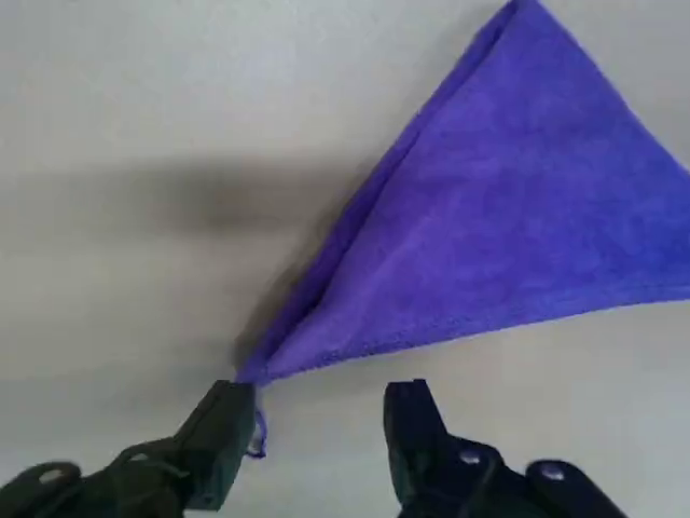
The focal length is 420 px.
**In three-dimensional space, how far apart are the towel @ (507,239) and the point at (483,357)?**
About 2.7 in, straight-line.

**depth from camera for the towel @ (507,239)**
Somewhere near 7.3 in.

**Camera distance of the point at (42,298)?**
Maybe 6.7 in.

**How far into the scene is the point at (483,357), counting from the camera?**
The depth is 8.6 in.

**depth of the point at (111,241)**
Looks like 6.6 in.

